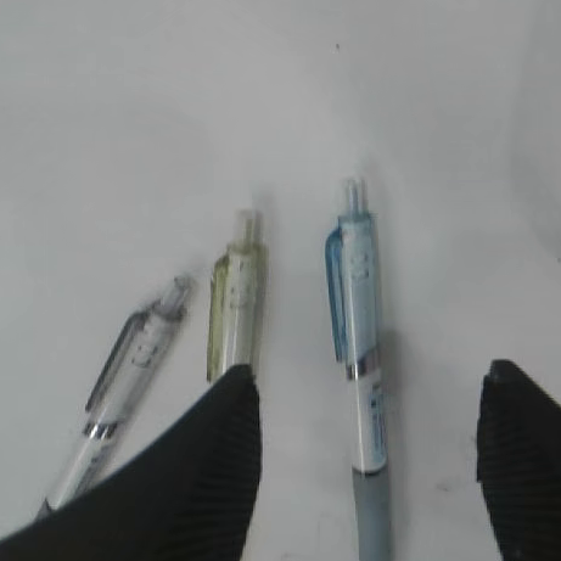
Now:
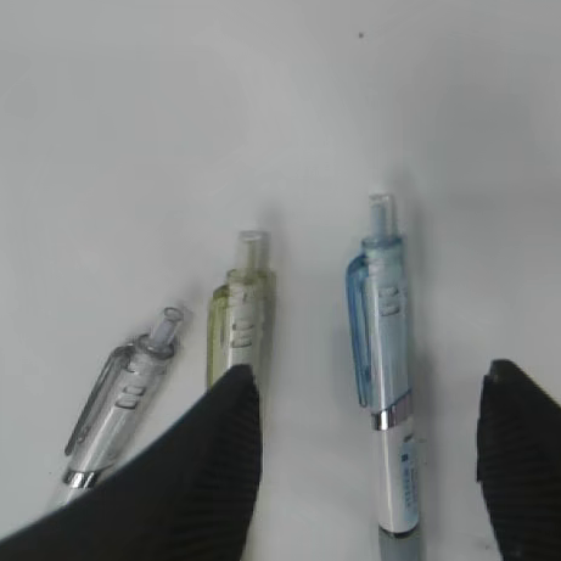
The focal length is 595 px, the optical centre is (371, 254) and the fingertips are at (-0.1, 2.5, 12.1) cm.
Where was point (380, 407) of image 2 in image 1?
[352, 359]
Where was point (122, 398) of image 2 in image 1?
[137, 357]
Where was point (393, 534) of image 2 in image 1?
[364, 474]
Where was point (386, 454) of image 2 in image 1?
[357, 401]
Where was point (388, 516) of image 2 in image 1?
[360, 457]
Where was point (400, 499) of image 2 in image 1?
[370, 441]
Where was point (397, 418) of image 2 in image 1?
[367, 368]
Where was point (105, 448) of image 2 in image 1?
[121, 403]
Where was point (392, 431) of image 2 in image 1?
[363, 380]
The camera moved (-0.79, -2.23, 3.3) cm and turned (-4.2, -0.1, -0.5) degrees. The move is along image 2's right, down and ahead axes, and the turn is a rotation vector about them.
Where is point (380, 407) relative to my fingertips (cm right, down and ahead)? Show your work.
Match in image 1: (352, 359)
Lens distortion: small
With the camera's turn undone = (352, 359) rotated by (4.2, 0.1, 0.5) degrees = (353, 314)
Shift in y = 314 - 407 = -93 px
Pixels from centre = 314 - 254 = 60 px
Depth = (focal length · move down - pixels from centre · move ahead) / shift = (595 · (-2.23) - 60 · 3.3) / (-93) = (-1326.85 - 198) / (-93) = -1524.85 / (-93) = 16.4 cm
Right of the camera = (x - centre x) · depth / focal length = (380 - 371) · 16.4 / 595 = 0.2 cm
Down from the camera = (y - centre y) · depth / focal length = (407 - 254) · 16.4 / 595 = 4.2 cm
From the fingertips = (right, down, depth) - fingertips = (0.2, 4.2, 16.4) - (-0.1, 2.5, 12.1) = (0.3, 1.7, 4.3) cm
Would the fingertips close on that exact spot? no
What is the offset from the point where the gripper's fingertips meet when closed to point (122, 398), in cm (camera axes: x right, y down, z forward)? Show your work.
Match in image 1: (137, 357)
Lens distortion: small
With the camera's turn undone = (137, 357) rotated by (4.2, 0.1, 0.5) degrees = (140, 310)
Shift in y = 310 - 398 = -88 px
Pixels from centre = 310 - 254 = 56 px
Depth = (focal length · move down - pixels from centre · move ahead) / shift = (595 · (-2.23) - 56 · 3.3) / (-88) = (-1326.85 - 184.8) / (-88) = -1511.65 / (-88) = 17.2 cm
Right of the camera = (x - centre x) · depth / focal length = (122 - 371) · 17.2 / 595 = -7.2 cm
Down from the camera = (y - centre y) · depth / focal length = (398 - 254) · 17.2 / 595 = 4.2 cm
From the fingertips = (right, down, depth) - fingertips = (-7.2, 4.2, 17.2) - (-0.1, 2.5, 12.1) = (-7.1, 1.7, 5.1) cm
Would the fingertips close on that exact spot? no
